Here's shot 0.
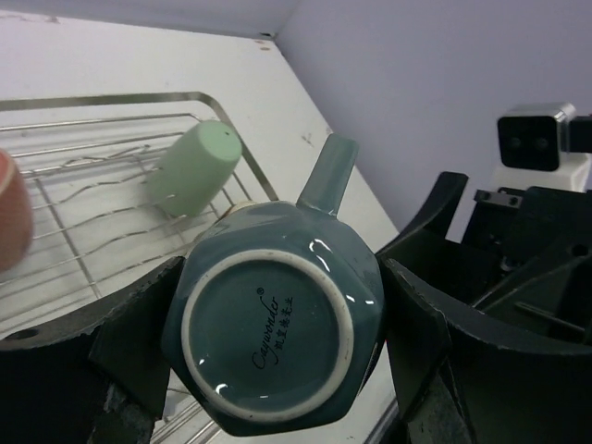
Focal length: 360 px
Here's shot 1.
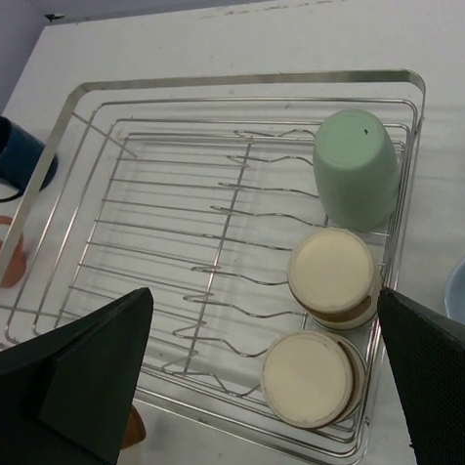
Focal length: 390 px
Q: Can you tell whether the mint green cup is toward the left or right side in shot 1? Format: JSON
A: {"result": "right"}
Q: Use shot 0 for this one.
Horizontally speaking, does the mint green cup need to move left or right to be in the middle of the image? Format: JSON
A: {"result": "right"}
